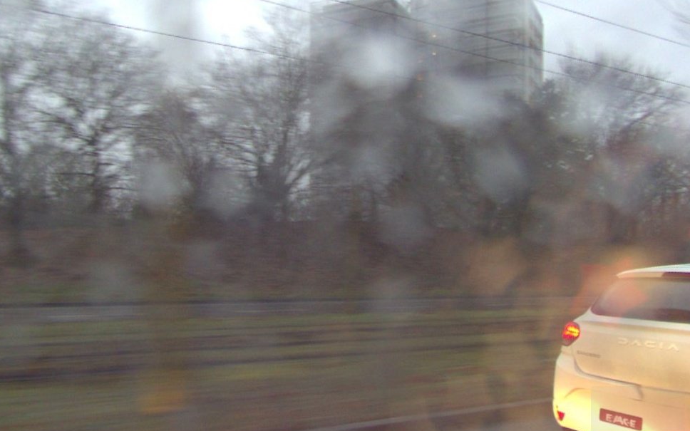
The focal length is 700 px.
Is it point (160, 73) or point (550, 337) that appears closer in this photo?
point (550, 337)

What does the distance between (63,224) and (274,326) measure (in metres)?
19.0

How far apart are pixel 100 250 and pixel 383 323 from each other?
56.1 feet

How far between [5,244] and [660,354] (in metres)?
26.0

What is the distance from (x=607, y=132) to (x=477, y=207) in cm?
1441

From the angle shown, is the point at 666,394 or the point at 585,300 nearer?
the point at 666,394

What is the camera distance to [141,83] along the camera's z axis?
19.0ft

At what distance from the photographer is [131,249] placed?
28504 millimetres

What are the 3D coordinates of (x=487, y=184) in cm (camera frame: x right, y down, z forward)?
(787, -164, 4111)

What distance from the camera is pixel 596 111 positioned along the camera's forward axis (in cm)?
2638

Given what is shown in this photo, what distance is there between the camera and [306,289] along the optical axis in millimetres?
28413

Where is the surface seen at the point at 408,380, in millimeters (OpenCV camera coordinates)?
(654, 1698, 7573)

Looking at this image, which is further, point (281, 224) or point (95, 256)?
point (281, 224)

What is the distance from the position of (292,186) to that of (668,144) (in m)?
22.4

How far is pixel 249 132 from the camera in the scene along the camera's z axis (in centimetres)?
3133

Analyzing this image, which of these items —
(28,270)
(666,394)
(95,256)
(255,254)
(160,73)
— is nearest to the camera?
(666,394)

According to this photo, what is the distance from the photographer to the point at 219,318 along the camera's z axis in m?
14.6

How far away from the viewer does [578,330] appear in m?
4.54

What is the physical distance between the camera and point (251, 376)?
7571mm

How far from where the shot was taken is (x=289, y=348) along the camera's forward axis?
9846 millimetres

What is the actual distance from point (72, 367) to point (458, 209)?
103 feet

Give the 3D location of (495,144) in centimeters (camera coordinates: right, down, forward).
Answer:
(824, -380, 4115)

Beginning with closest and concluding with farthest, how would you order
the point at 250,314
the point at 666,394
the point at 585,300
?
the point at 666,394, the point at 585,300, the point at 250,314
